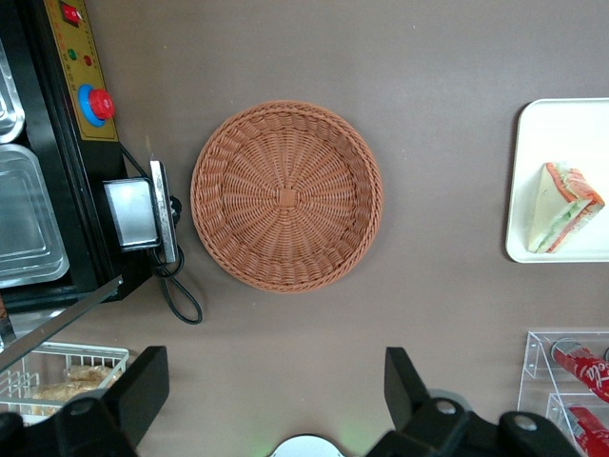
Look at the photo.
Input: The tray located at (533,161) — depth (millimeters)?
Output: 592 mm
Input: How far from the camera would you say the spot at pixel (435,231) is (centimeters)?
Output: 62.4 cm
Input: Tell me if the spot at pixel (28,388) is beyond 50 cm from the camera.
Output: yes
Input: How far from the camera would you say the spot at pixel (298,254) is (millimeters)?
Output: 621 mm
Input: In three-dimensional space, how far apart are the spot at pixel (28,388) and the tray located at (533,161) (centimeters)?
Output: 98.8 cm
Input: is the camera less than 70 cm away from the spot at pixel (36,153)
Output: yes
